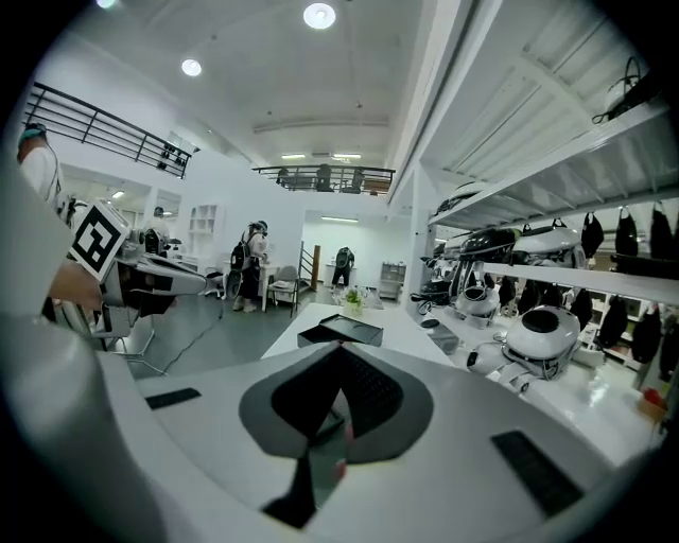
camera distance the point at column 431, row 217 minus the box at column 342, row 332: 0.92 metres.
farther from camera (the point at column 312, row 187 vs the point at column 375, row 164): The point at column 375, row 164.
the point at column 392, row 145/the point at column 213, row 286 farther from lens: The point at column 392, row 145.
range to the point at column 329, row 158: 6.81 metres.
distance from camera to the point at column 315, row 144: 6.33 metres.
